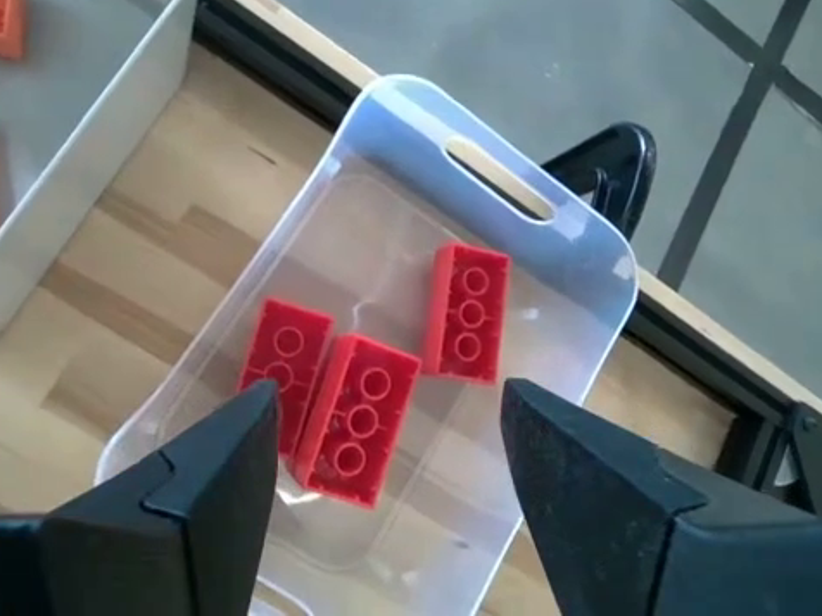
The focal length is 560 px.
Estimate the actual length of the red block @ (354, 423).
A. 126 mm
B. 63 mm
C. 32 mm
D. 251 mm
B. 63 mm
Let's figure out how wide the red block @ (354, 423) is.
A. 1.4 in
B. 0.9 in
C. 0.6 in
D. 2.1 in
A. 1.4 in
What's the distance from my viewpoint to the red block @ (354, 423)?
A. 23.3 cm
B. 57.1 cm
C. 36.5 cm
A. 23.3 cm
